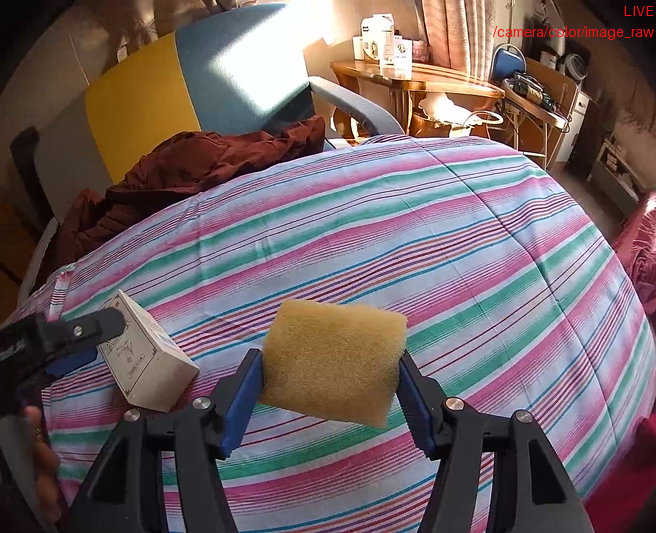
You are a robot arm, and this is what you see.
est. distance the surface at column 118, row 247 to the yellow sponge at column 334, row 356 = 360 mm.
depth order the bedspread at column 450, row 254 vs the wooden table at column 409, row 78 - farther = The wooden table.
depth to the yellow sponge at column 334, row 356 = 108 mm.
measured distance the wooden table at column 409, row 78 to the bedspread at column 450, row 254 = 643 mm.
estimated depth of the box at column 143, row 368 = 132 mm.
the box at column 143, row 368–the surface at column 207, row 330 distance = 71 mm.
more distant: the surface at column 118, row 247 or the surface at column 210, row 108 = The surface at column 210, row 108.
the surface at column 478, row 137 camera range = 341 mm.
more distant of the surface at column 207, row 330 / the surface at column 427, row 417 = The surface at column 207, row 330.
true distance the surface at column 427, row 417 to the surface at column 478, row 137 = 484 mm.
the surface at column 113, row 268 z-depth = 252 mm.
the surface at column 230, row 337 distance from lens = 193 mm.
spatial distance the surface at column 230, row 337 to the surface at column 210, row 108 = 750 mm.
